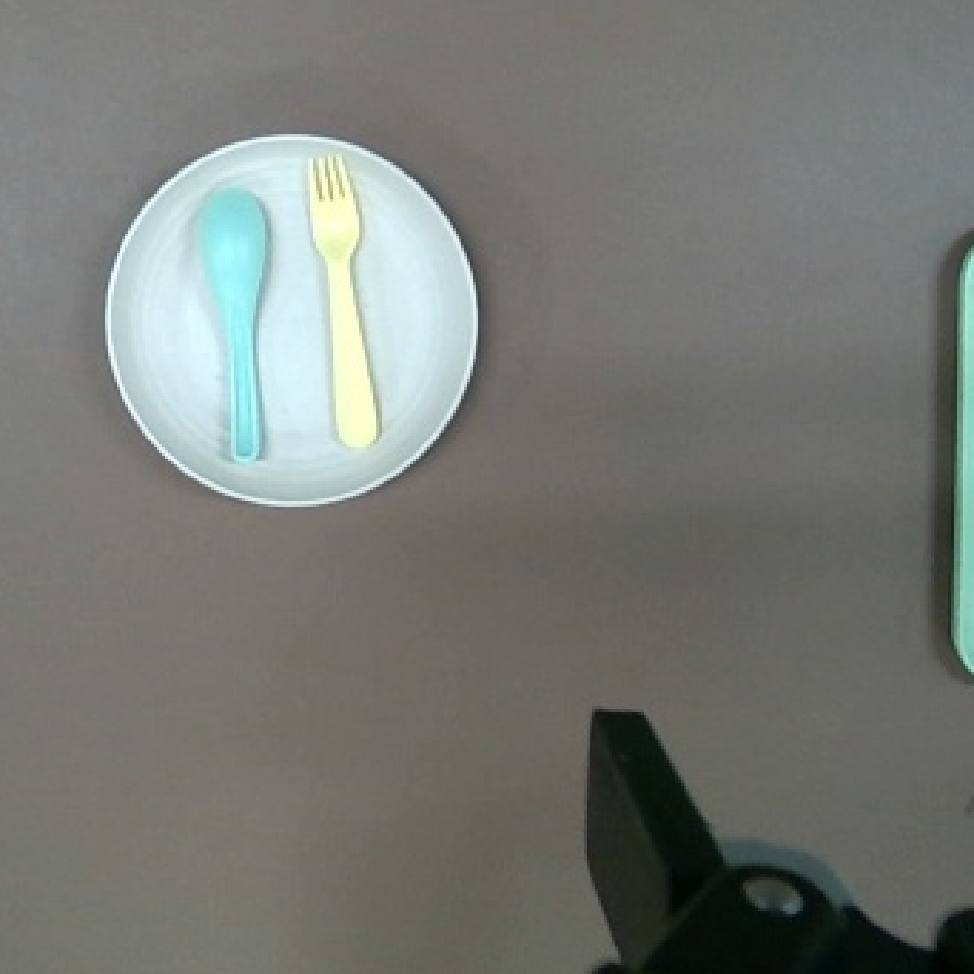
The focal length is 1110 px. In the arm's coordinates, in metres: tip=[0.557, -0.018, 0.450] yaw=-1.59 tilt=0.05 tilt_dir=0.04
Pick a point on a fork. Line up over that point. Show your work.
Fork: pixel (343, 311)
Where the gripper would land: (319, 450)
Error right in the picture ~ 0.015 m
Error up in the picture ~ 0.076 m
Picture right, in the arm's axes = (cos(yaw), sin(yaw)) = (cos(-1.59), sin(-1.59)) = (-0.019, -1.000)
Picture up, in the arm's axes = (-sin(yaw), cos(yaw)) = (1.000, -0.019)
Move = error right * picture right + error up * picture up = 0.015 * (-0.019, -1.000) + 0.076 * (1.000, -0.019) = (0.076, -0.016) m
New position = tip + move = (0.557, -0.018) + (0.076, -0.016) = (0.633, -0.034) m
Length of the move = sqrt(0.076**2 + (-0.016)**2) = 0.078 m
Lined up before the move (within 0.02 m)? 0.078 >= 0.02, so no
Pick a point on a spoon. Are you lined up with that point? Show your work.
Spoon: pixel (237, 294)
Where the gripper would land: (319, 450)
Error right in the picture ~ -0.042 m
Error up in the picture ~ 0.086 m
Picture right, in the arm's axes = (cos(yaw), sin(yaw)) = (cos(-1.59), sin(-1.59)) = (-0.019, -1.000)
Picture up, in the arm's axes = (-sin(yaw), cos(yaw)) = (1.000, -0.019)
Move = error right * picture right + error up * picture up = -0.042 * (-0.019, -1.000) + 0.086 * (1.000, -0.019) = (0.087, 0.040) m
New position = tip + move = (0.557, -0.018) + (0.087, 0.040) = (0.644, 0.022) m
Length of the move = sqrt(0.087**2 + 0.040**2) = 0.096 m
Lined up (within 0.02 m)? 0.096 >= 0.02, so no
